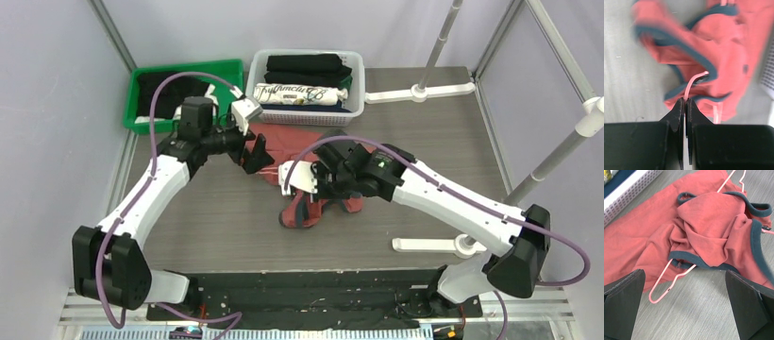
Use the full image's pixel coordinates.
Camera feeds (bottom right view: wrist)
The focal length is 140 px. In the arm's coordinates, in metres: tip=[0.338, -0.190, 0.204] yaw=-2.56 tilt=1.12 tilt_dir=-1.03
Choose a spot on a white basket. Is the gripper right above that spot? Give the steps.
White basket: at (616, 203)
Where the gripper would land: (679, 282)
Offset right in the image: about -0.136 m
Offset up in the image: about 0.160 m
Image right, in the arm's axes = (cos(yaw), sin(yaw)) = (cos(-2.56), sin(-2.56)) = (-0.836, -0.549)
Image up, in the arm's axes = (-sin(yaw), cos(yaw)) = (0.549, -0.836)
Move = offset right * image right + offset up * image up = -0.136 * (-0.836, -0.549) + 0.160 * (0.549, -0.836) = (0.202, -0.059) m
New position = tip + move = (0.338, -0.190) + (0.202, -0.059) = (0.540, -0.249) m
Distance to move = sqrt(0.202^2 + (-0.059)^2) = 0.210 m
Lined up (within 0.02 m)? 0.210 >= 0.02, so no
